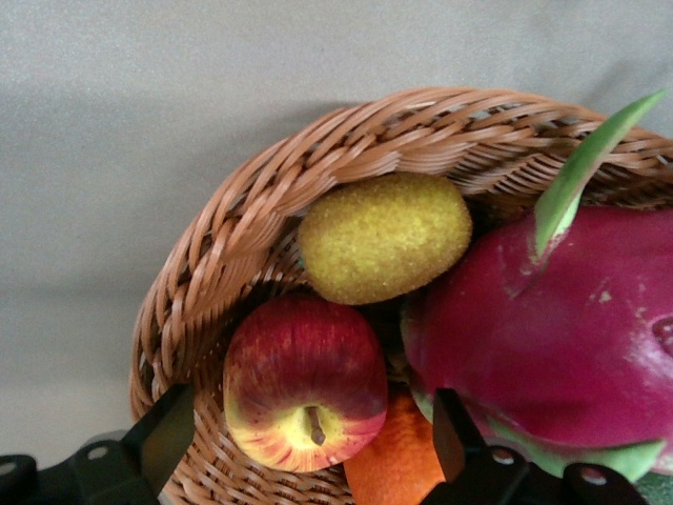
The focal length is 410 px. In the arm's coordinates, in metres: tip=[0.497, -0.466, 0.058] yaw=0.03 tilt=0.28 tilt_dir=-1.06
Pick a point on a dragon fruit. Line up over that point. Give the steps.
Dragon fruit: pixel (568, 317)
Spot straight below the gripper: (314, 411)
Gap right in the image ≈ 0.078 m
Gap up in the image ≈ 0.053 m
Image right, in the arm's axes = (cos(yaw), sin(yaw)) = (cos(0.03), sin(0.03)) = (1.000, 0.030)
Image up, in the arm's axes = (-sin(yaw), cos(yaw)) = (-0.030, 1.000)
Move = gap right · image right + gap up · image up = 0.078 · (1.000, 0.030) + 0.053 · (-0.030, 1.000) = (0.076, 0.055) m
New position = tip + move = (0.497, -0.466) + (0.076, 0.055) = (0.573, -0.411) m
Distance to move = √(0.076² + 0.055²) = 0.094 m
Lined up already (within 0.02 m)? 0.094 ≥ 0.02, so no
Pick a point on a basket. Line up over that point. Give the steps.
Basket: pixel (263, 179)
Spot straight below the gripper: (314, 411)
Gap right in the image ≈ -0.012 m
Gap up in the image ≈ 0.094 m
Image right, in the arm's axes = (cos(yaw), sin(yaw)) = (cos(0.03), sin(0.03)) = (1.000, 0.030)
Image up, in the arm's axes = (-sin(yaw), cos(yaw)) = (-0.030, 1.000)
Move = gap right · image right + gap up · image up = -0.012 · (1.000, 0.030) + 0.094 · (-0.030, 1.000) = (-0.015, 0.094) m
New position = tip + move = (0.497, -0.466) + (-0.015, 0.094) = (0.482, -0.372) m
Distance to move = √((-0.015)² + 0.094²) = 0.095 m
Lined up already (within 0.02 m)? 0.095 ≥ 0.02, so no
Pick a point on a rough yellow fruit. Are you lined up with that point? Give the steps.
Rough yellow fruit: pixel (383, 237)
Spot straight below the gripper: (314, 411)
Gap right in the image ≈ 0.026 m
Gap up in the image ≈ 0.073 m
Image right, in the arm's axes = (cos(yaw), sin(yaw)) = (cos(0.03), sin(0.03)) = (1.000, 0.030)
Image up, in the arm's axes = (-sin(yaw), cos(yaw)) = (-0.030, 1.000)
Move = gap right · image right + gap up · image up = 0.026 · (1.000, 0.030) + 0.073 · (-0.030, 1.000) = (0.024, 0.074) m
New position = tip + move = (0.497, -0.466) + (0.024, 0.074) = (0.521, -0.392) m
Distance to move = √(0.024² + 0.074²) = 0.078 m
Lined up (within 0.02 m)? 0.078 ≥ 0.02, so no
